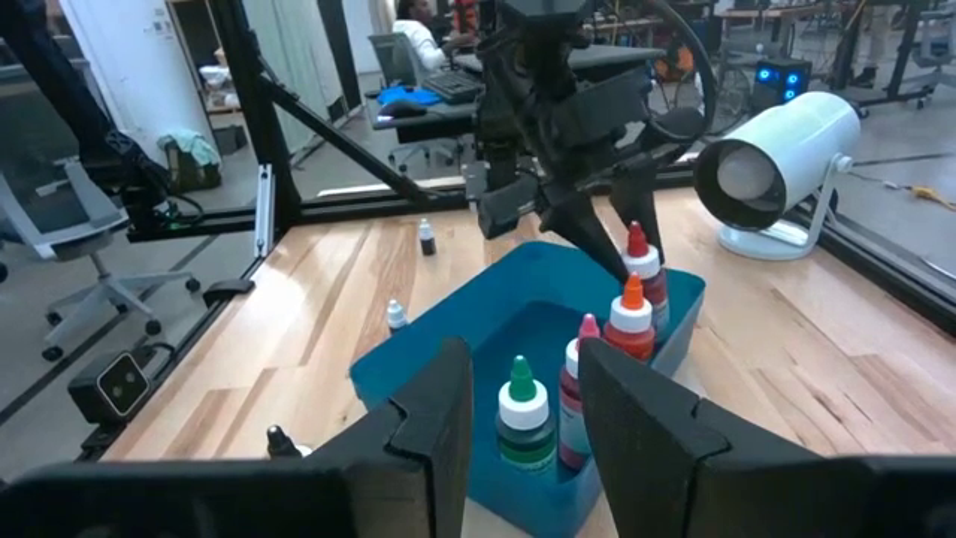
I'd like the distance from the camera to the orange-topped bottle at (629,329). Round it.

12in.

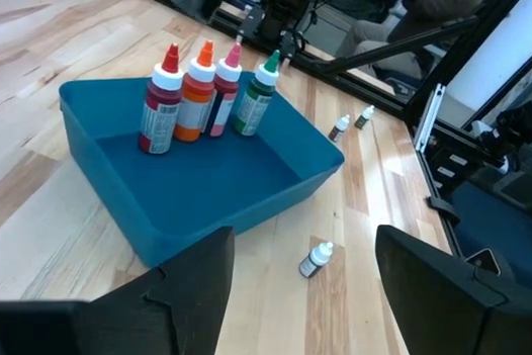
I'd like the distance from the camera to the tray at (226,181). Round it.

15in.

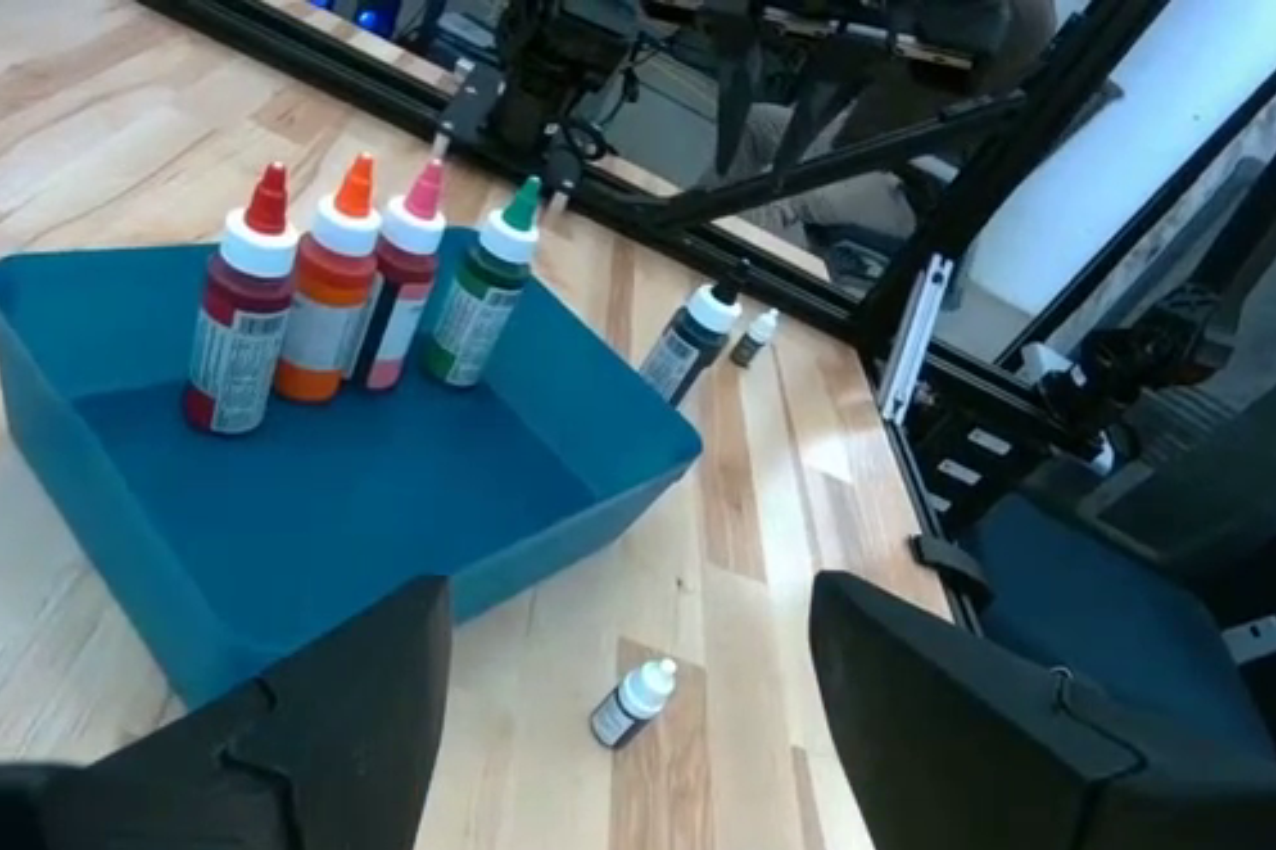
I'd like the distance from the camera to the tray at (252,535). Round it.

13in.

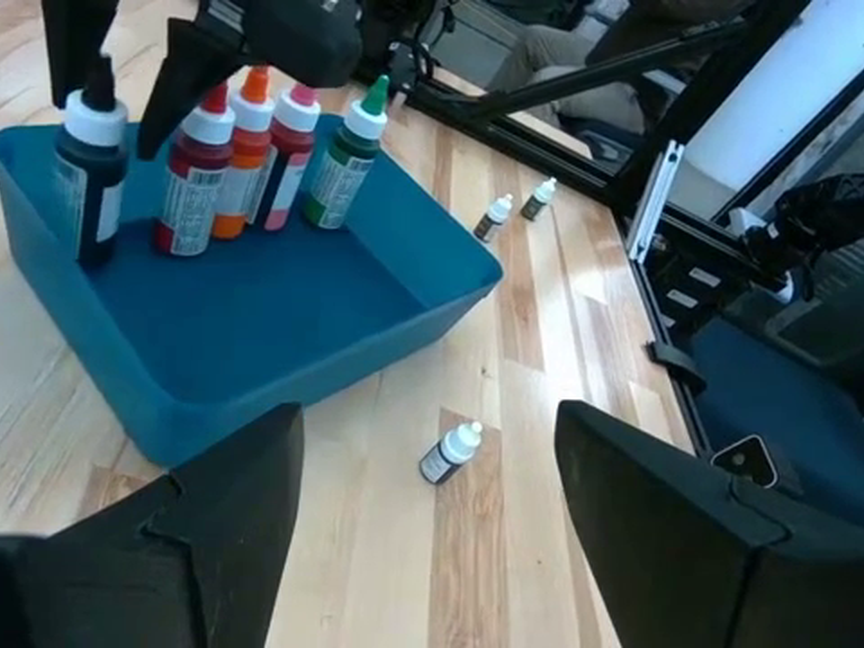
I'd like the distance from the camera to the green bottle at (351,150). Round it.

16in.

